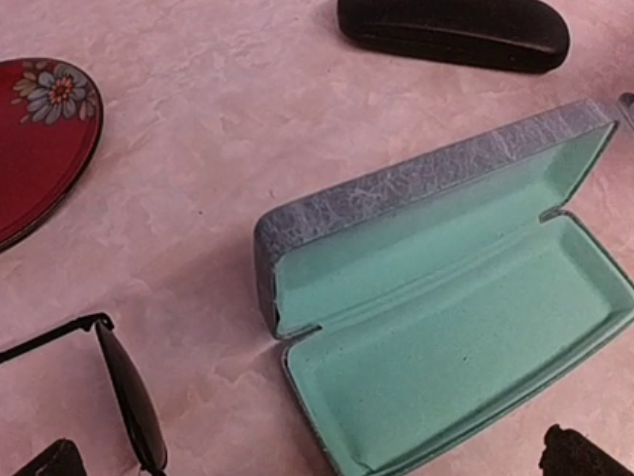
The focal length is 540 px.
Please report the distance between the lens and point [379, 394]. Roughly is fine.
8 in

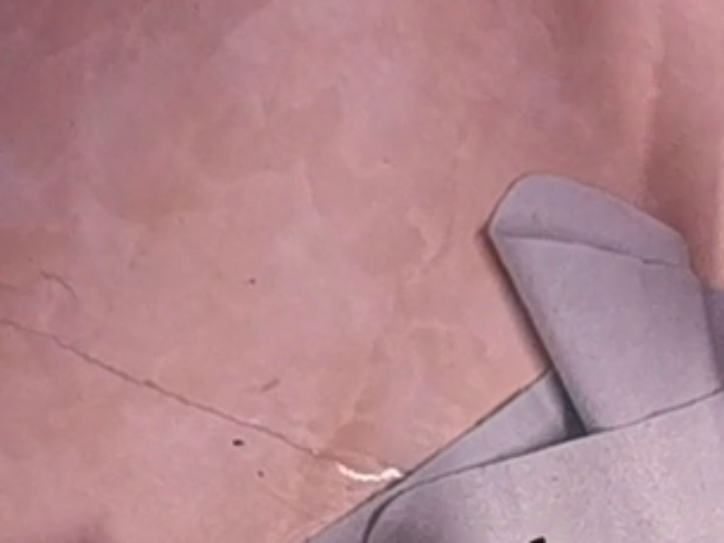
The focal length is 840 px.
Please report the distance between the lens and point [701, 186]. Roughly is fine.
6 in

